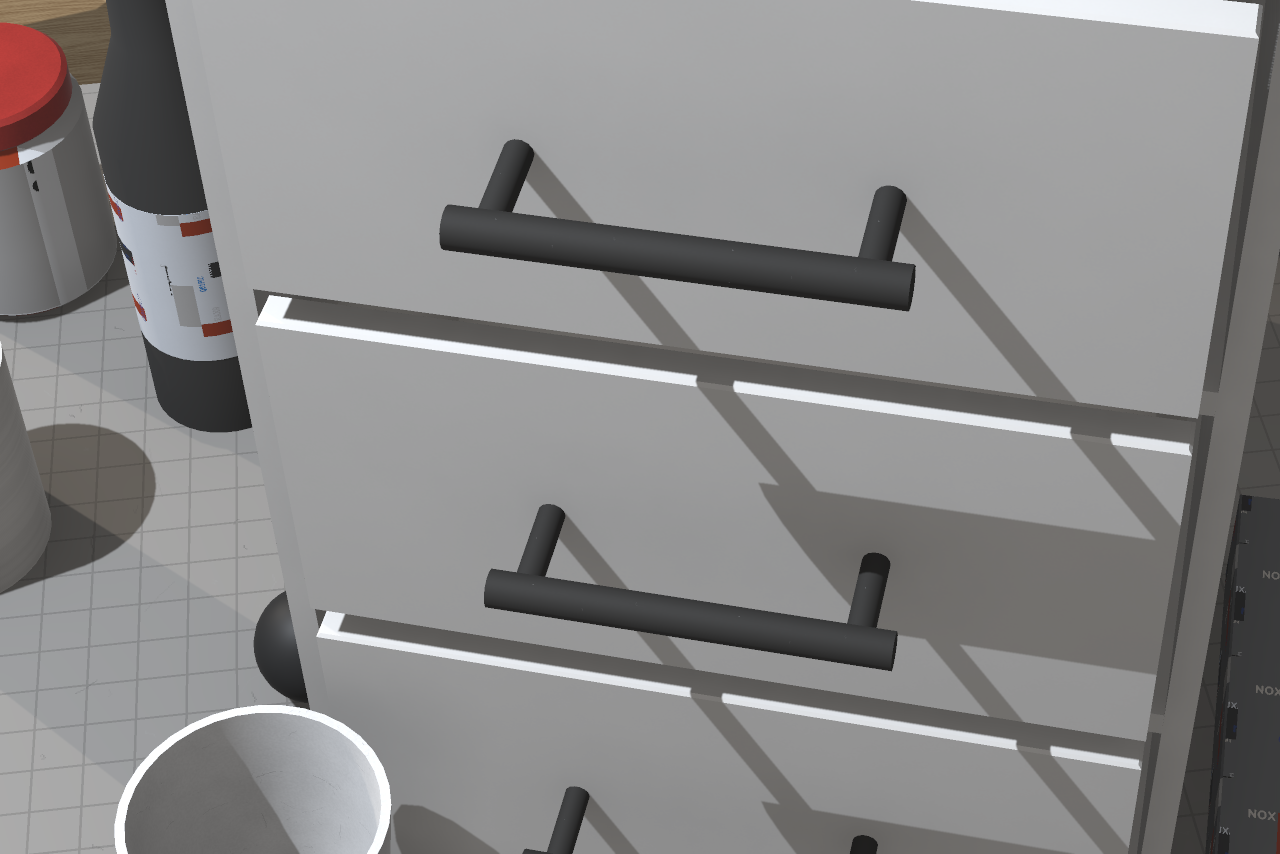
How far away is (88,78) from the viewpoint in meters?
2.26

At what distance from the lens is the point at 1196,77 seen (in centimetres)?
59.6

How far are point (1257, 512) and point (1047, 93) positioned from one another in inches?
15.16

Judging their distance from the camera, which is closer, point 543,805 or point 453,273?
point 453,273

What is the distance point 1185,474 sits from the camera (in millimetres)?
685

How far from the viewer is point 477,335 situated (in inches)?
28.29

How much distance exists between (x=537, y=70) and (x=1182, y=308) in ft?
0.54

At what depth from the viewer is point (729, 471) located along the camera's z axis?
724 mm

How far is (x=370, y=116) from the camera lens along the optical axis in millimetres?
662

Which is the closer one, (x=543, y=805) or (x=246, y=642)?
(x=543, y=805)

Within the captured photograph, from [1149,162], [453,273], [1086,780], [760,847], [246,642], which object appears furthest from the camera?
[246,642]

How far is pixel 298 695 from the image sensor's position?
948 millimetres

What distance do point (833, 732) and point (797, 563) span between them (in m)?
0.07

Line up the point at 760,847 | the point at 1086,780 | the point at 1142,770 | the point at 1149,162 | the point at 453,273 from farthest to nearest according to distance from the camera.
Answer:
the point at 1142,770, the point at 760,847, the point at 1086,780, the point at 453,273, the point at 1149,162

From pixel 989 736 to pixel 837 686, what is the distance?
0.05 metres

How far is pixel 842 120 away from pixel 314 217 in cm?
14.7

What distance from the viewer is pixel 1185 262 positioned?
0.64 m

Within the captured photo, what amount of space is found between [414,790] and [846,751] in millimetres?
152

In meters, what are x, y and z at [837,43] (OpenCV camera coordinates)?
(0.045, -0.087, 0.612)

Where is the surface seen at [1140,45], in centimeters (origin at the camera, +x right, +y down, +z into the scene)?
(11.1, -8.4, 59.3)

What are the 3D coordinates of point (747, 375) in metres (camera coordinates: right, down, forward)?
(0.028, -0.014, 0.704)

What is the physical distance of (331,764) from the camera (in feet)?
2.74

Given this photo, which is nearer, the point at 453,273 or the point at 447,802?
the point at 453,273
